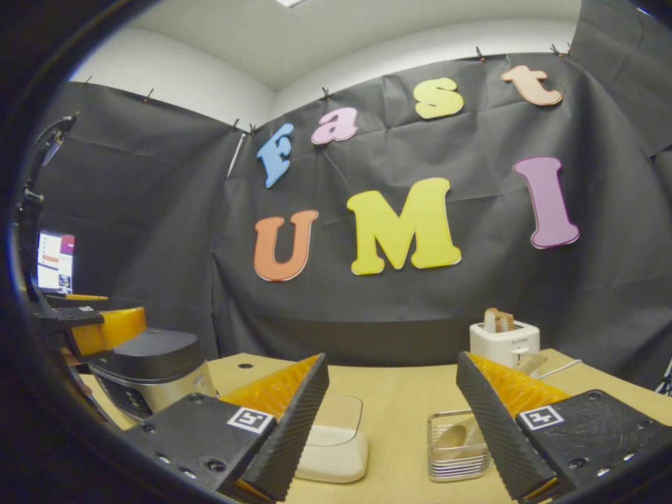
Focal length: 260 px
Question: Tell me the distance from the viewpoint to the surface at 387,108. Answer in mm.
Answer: Roughly 964 millimeters from the viewpoint.

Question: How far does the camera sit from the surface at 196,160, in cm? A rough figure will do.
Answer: Somewhere near 127 centimeters.

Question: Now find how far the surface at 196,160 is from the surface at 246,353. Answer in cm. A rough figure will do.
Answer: approx 118 centimeters

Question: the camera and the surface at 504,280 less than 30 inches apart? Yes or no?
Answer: Yes

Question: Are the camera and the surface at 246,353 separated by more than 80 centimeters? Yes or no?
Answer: Yes

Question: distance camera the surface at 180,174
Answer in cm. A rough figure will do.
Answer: It's about 119 centimeters away.

